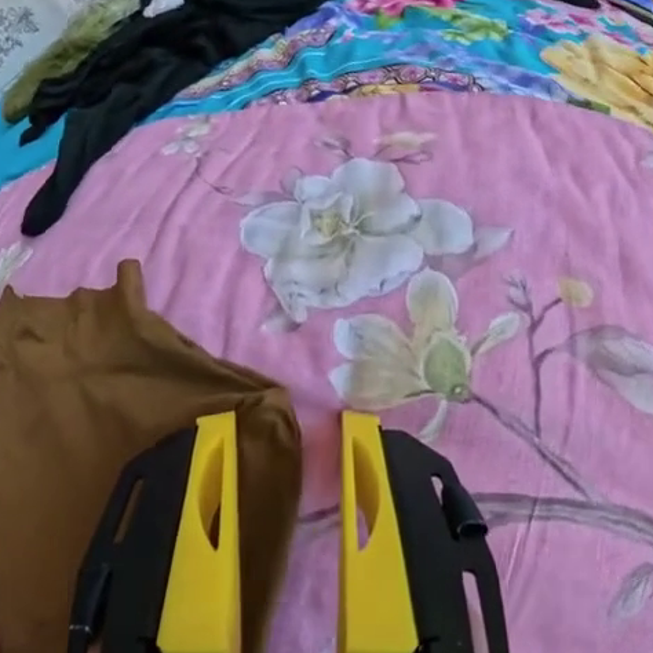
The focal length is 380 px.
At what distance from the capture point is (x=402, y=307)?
6.32 inches

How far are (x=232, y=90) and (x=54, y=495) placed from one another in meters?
0.362

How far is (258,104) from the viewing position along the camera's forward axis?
0.306 meters

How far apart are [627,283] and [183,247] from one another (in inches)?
8.82

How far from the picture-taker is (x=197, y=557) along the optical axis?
63mm

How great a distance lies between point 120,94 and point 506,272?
1.394 ft

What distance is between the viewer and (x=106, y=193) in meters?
0.279

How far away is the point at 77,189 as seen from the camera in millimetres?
300

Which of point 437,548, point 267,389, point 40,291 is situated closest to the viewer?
point 437,548

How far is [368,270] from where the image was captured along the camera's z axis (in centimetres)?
17.4

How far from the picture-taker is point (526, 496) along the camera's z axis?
0.374ft

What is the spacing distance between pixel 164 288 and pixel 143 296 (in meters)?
0.012

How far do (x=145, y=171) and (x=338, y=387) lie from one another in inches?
9.62

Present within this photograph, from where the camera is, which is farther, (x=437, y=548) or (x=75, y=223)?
(x=75, y=223)

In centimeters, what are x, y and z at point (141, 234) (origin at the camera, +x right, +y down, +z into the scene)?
(-11.7, -6.3, 23.2)

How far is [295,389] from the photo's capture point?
0.155 m

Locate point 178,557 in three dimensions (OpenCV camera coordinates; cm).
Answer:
(-2.9, 4.4, 6.2)

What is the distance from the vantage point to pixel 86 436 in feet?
0.558

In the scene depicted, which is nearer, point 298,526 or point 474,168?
point 298,526

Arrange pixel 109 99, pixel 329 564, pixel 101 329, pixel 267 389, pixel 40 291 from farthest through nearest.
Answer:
pixel 109 99, pixel 40 291, pixel 101 329, pixel 267 389, pixel 329 564

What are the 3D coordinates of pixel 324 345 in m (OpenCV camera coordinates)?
(-0.001, 0.007, 0.161)

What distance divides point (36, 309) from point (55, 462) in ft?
0.379

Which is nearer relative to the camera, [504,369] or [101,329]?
[504,369]
